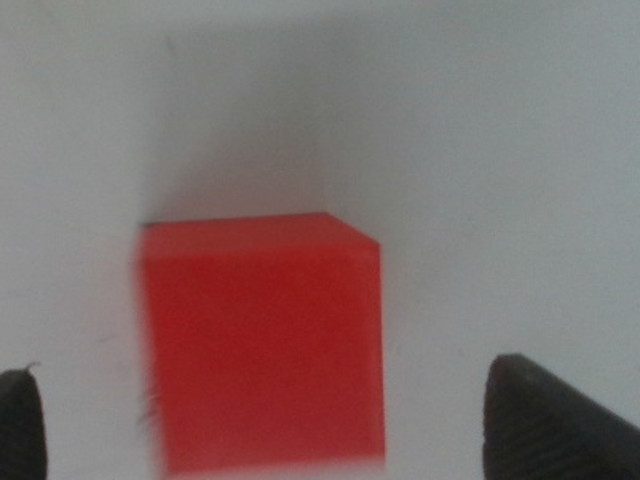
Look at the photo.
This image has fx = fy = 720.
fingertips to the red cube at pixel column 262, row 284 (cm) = 3.8
